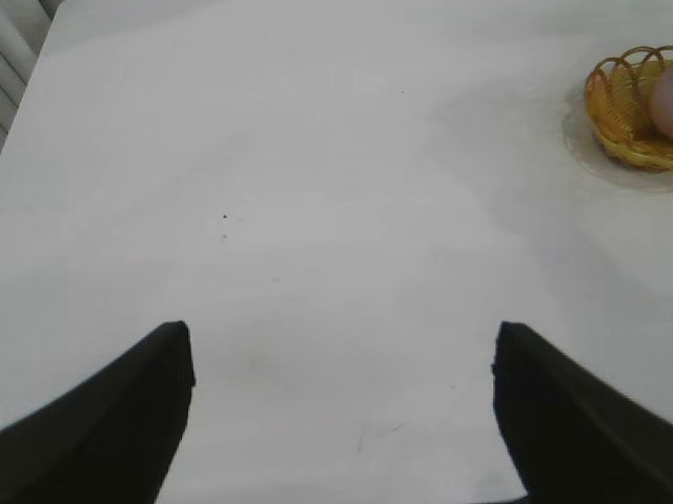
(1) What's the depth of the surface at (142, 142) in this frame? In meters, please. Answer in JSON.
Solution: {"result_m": 0.47}
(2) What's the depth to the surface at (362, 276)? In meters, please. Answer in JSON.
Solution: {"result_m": 0.39}
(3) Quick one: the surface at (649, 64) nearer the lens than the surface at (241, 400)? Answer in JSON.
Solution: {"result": false}
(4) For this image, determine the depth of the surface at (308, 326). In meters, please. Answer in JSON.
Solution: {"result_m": 0.37}
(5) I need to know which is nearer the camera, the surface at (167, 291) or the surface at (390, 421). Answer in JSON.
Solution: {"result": "surface at (390, 421)"}
